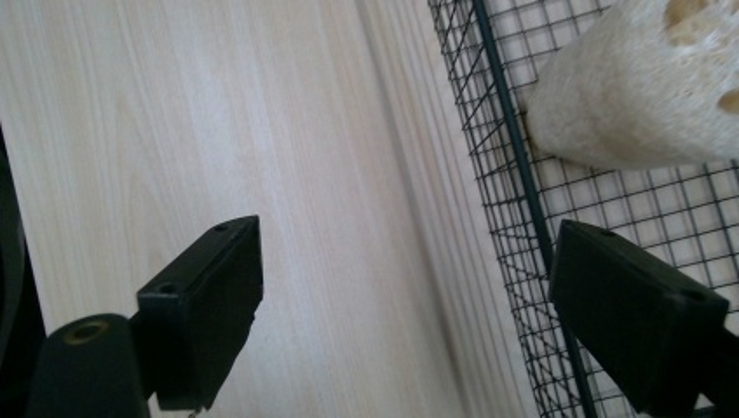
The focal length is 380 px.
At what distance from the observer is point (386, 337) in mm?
191

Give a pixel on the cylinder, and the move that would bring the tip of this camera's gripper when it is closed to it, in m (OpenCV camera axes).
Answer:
[628, 96], offset (0.071, -0.041, 0.003)

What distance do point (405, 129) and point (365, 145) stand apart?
0.022 metres

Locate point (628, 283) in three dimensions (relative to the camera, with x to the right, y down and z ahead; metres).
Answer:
(0.049, 0.014, 0.071)

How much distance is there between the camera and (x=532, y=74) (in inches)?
7.48

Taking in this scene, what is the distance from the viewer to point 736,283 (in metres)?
0.179

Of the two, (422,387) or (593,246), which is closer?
(593,246)

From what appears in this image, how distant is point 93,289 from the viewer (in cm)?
20.4

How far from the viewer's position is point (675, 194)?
18.3cm

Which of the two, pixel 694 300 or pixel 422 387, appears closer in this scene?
pixel 694 300

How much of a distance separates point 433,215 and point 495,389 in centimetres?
9.1

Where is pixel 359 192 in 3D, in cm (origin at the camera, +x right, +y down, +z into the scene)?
(-0.5, -0.8, 19.5)

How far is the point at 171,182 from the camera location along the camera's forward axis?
0.203 m

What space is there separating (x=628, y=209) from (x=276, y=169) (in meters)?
0.178

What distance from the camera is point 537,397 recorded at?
0.184 meters

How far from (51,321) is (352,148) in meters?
0.189

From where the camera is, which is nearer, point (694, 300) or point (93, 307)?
point (694, 300)

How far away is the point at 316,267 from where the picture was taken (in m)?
0.195
